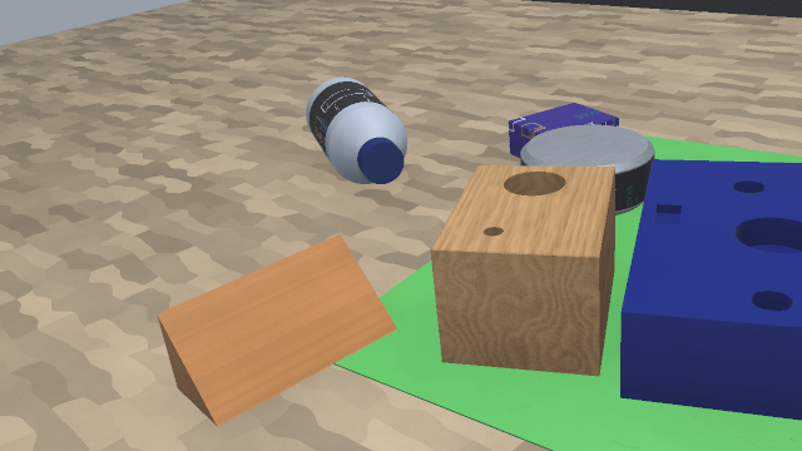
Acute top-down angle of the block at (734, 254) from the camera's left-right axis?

70°

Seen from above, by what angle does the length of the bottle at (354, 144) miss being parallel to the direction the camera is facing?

13°

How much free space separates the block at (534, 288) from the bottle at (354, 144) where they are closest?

4 in

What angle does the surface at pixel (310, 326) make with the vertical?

44°

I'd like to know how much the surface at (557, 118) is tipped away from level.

0°

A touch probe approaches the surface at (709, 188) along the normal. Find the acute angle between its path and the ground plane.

90°

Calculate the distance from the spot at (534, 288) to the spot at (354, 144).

10 in

